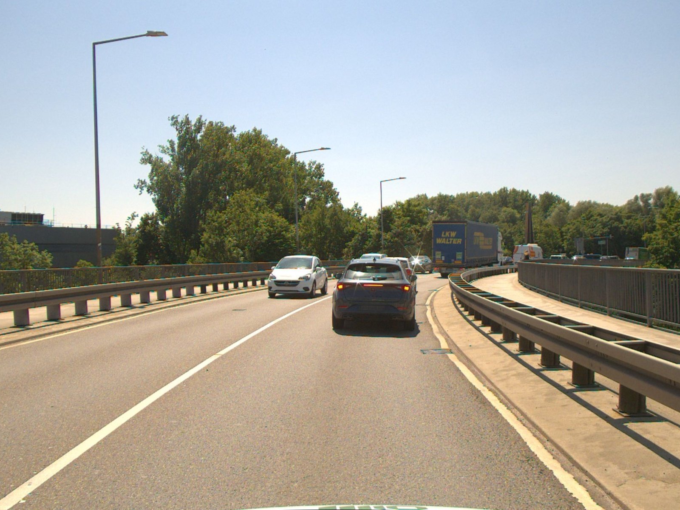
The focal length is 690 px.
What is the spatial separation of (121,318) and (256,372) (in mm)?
8391

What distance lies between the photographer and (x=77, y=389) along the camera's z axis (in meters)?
7.81

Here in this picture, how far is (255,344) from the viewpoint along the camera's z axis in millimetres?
11643

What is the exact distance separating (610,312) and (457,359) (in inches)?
246

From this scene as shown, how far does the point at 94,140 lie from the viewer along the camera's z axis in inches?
928

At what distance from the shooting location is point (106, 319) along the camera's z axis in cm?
1568

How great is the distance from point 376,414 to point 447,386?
1909 mm

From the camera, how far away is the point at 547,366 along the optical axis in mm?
8537

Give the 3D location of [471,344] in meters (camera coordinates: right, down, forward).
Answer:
(2.14, 1.39, 11.20)

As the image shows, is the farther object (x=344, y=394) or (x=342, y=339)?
(x=342, y=339)

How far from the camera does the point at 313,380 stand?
329 inches

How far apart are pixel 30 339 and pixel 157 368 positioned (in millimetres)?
4274

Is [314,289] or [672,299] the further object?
[314,289]

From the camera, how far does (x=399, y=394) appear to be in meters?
7.62

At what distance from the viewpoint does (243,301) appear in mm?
22778

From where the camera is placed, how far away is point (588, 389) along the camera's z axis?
7.11 meters

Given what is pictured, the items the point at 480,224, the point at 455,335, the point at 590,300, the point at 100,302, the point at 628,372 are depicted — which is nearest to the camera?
the point at 628,372

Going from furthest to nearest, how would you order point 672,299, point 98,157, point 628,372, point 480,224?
point 480,224 → point 98,157 → point 672,299 → point 628,372

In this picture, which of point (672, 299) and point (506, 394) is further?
point (672, 299)

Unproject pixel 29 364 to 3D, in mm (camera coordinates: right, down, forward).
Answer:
(-4346, 1454, 9574)

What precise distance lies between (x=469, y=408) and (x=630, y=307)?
7934 millimetres

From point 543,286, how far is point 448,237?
27.2 m

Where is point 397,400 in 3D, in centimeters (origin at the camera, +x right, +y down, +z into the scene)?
(62, 149, 736)
